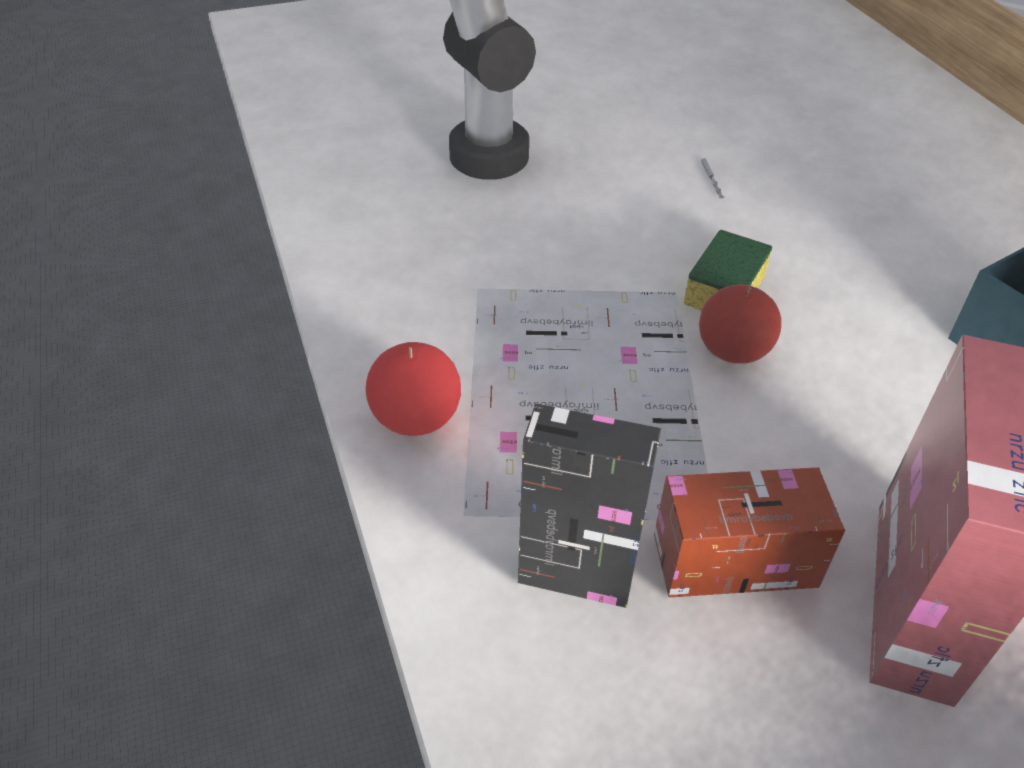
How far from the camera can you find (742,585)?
2.354 ft

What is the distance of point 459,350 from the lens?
0.92 meters

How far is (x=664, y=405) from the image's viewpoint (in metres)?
0.87

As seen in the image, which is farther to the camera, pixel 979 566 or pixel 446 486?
pixel 446 486

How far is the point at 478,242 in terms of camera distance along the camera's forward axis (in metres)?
1.04

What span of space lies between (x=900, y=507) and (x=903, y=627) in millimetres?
118

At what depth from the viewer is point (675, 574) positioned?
698 millimetres

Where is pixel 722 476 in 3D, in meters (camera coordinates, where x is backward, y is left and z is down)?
(-0.709, -0.160, 0.070)

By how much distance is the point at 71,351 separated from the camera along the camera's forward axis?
73.14 inches

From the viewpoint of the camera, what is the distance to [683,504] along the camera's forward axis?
69.0 cm

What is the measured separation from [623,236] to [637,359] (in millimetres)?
202

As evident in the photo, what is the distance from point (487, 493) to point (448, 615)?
0.395 feet

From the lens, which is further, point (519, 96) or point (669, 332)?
point (519, 96)

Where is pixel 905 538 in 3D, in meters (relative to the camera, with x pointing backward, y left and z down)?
(-0.670, -0.283, 0.111)

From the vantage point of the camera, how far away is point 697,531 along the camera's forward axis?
0.67 m

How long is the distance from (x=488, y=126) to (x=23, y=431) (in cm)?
112.9
